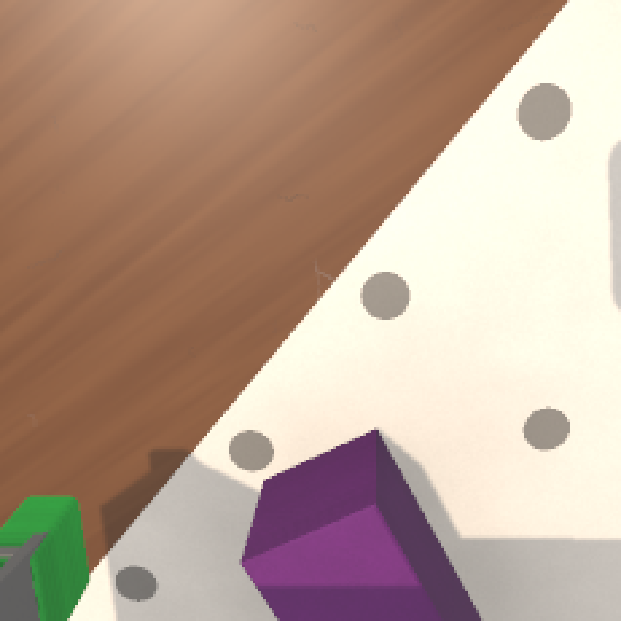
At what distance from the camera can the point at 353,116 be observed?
16.0cm

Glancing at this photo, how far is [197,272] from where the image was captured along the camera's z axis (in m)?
0.171

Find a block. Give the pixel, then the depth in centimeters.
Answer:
(383, 619), 15.0 centimeters

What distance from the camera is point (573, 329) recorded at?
167 mm

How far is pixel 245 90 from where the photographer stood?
0.161 metres

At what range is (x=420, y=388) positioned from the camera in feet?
0.567
